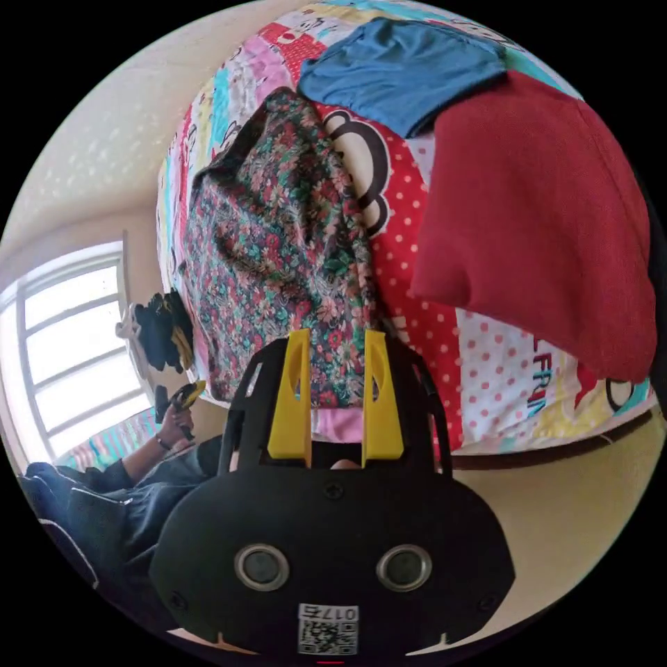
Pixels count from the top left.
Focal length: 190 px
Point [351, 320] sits 17.6 centimeters from the camera.
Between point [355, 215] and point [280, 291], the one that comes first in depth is point [355, 215].
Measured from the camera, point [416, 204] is 13.3 centimeters away.
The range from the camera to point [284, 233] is 20.3 centimeters.
